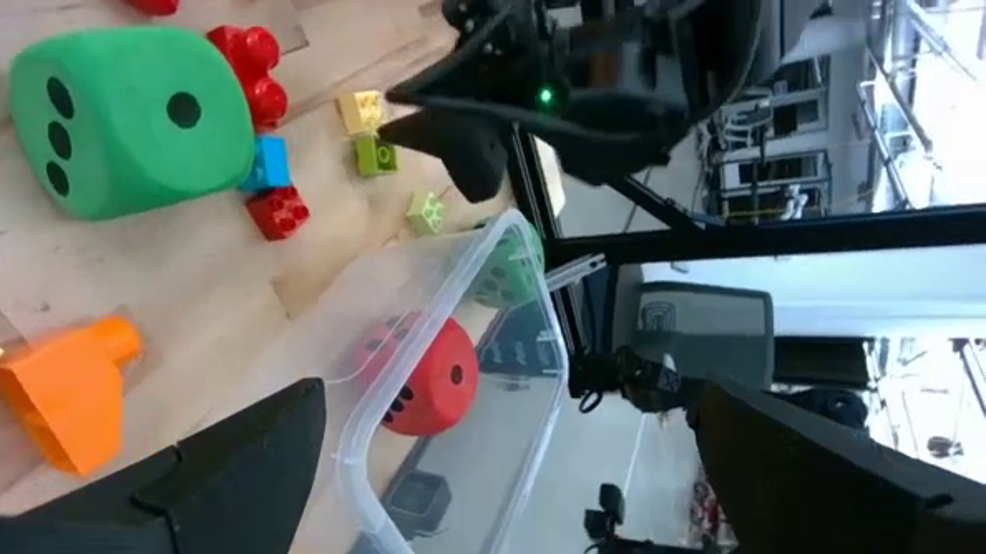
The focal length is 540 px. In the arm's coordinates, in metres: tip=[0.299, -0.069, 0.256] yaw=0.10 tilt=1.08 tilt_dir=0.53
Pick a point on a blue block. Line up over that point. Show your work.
Blue block: at (268, 176)
Going straight down, the gripper lands at: (2, 357)
Gap right in the image ≈ 0.137 m
Gap up in the image ≈ 0.110 m
Image right, in the arm's axes = (cos(yaw), sin(yaw)) = (cos(0.10), sin(0.10)) = (0.995, 0.100)
Image up, in the arm's axes = (-sin(yaw), cos(yaw)) = (-0.100, 0.995)
Move = gap right × image right + gap up × image up = 0.137 × (0.995, 0.100) + 0.110 × (-0.100, 0.995) = (0.125, 0.123) m
Goal = tip + move = (0.299, -0.069) + (0.125, 0.123) = (0.424, 0.054) m
Length of the move = √(0.125² + 0.123²) = 0.175 m
Already lined up (within 0.02 m)? 0.175 ≥ 0.02, so no
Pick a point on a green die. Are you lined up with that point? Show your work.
Green die: at (128, 102)
Going straight down, the gripper lands at: (2, 357)
Gap right in the image ≈ 0.023 m
Gap up in the image ≈ 0.110 m
Image right, in the arm's axes = (cos(yaw), sin(yaw)) = (cos(0.10), sin(0.10)) = (0.995, 0.100)
Image up, in the arm's axes = (-sin(yaw), cos(yaw)) = (-0.100, 0.995)
Move = gap right × image right + gap up × image up = 0.023 × (0.995, 0.100) + 0.110 × (-0.100, 0.995) = (0.012, 0.112) m
Goal = tip + move = (0.299, -0.069) + (0.012, 0.112) = (0.311, 0.043) m
Length of the move = √(0.012² + 0.112²) = 0.113 m
Lined up (within 0.02 m)? 0.113 ≥ 0.02, so no
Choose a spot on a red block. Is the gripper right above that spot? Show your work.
Red block: at (279, 213)
Going straight down, the gripper lands at: (2, 357)
Gap right in the image ≈ 0.157 m
Gap up in the image ≈ 0.091 m
Image right, in the arm's axes = (cos(yaw), sin(yaw)) = (cos(0.10), sin(0.10)) = (0.995, 0.100)
Image up, in the arm's axes = (-sin(yaw), cos(yaw)) = (-0.100, 0.995)
Move = gap right × image right + gap up × image up = 0.157 × (0.995, 0.100) + 0.091 × (-0.100, 0.995) = (0.147, 0.106) m
Goal = tip + move = (0.299, -0.069) + (0.147, 0.106) = (0.446, 0.037) m
Length of the move = √(0.147² + 0.106²) = 0.181 m
Lined up (within 0.02 m)? 0.181 ≥ 0.02, so no
